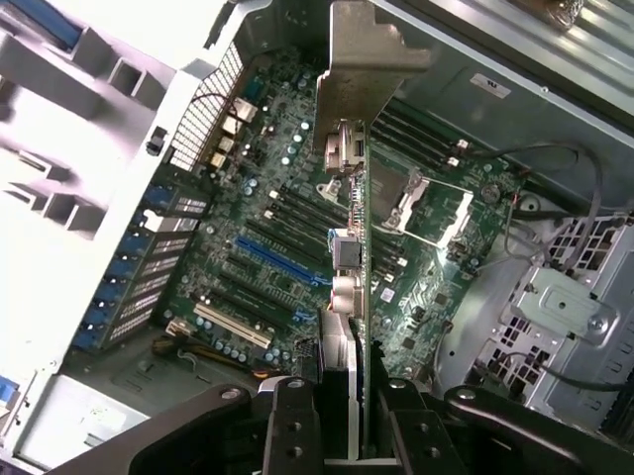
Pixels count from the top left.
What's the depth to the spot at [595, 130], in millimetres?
~271 mm
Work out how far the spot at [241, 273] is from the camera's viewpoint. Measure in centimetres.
~41.0 cm
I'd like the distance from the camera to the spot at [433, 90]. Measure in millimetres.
~355 mm
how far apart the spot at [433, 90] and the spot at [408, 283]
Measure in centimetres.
~19.2 cm
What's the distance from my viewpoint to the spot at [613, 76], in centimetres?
~42.9 cm
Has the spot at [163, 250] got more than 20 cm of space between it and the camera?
yes
